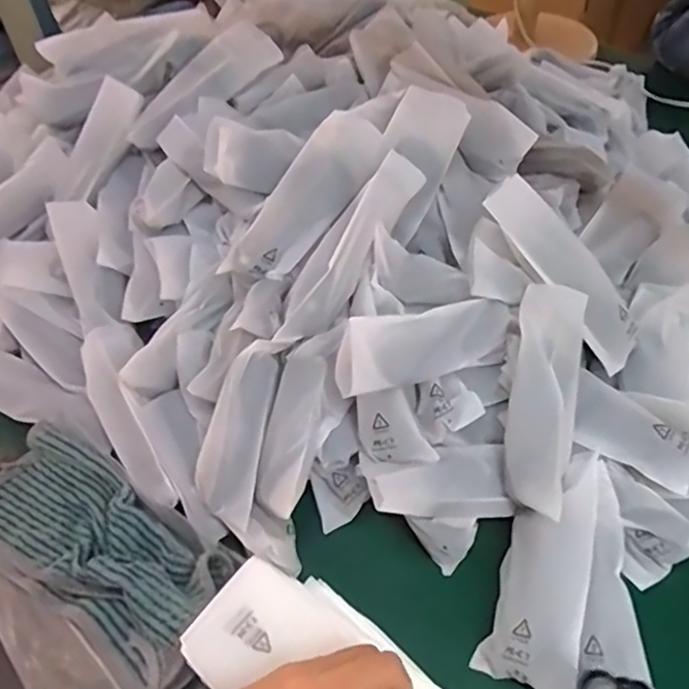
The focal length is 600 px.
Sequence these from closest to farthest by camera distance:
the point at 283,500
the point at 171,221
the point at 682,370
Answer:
the point at 283,500 → the point at 682,370 → the point at 171,221

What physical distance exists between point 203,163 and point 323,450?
0.236 m

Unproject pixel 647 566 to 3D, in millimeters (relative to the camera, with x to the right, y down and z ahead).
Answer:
(203, 149, 403)

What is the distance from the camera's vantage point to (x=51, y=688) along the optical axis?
0.368 metres

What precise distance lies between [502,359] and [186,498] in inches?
9.62

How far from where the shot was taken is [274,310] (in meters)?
0.426

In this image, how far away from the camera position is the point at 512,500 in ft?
1.375

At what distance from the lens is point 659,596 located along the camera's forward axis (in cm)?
45.5

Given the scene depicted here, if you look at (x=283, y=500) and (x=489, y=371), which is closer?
(x=283, y=500)

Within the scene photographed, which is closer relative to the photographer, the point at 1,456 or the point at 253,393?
the point at 253,393

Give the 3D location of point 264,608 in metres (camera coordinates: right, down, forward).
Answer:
(-0.050, 0.166, 0.378)

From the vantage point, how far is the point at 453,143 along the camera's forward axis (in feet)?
1.516

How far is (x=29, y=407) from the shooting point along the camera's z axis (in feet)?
1.567

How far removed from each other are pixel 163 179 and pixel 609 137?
0.442 m

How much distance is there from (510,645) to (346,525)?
0.425 ft

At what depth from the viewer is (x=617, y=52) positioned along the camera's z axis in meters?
2.208

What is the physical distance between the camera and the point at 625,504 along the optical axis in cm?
40.5

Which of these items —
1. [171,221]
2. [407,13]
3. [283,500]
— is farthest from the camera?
[407,13]

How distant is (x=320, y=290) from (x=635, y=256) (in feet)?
0.865

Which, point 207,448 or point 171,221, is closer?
point 207,448

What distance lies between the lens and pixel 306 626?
38.3 centimetres

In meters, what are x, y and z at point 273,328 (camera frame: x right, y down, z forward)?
(-0.050, -0.011, 0.425)

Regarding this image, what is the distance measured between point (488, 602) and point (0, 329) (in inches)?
17.33
